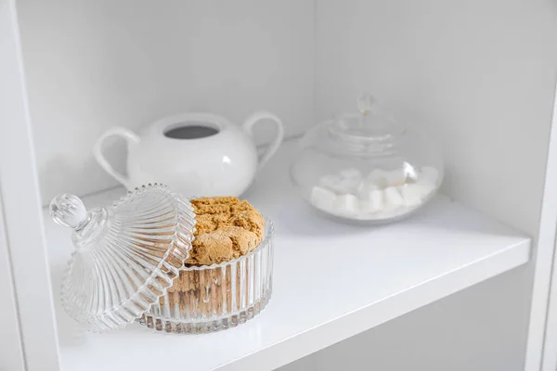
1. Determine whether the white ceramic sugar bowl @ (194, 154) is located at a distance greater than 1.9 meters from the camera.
No.
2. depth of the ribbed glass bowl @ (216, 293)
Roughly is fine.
Roughly 0.85 meters.
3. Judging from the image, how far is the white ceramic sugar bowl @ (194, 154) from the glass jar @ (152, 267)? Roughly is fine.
Roughly 0.19 meters.
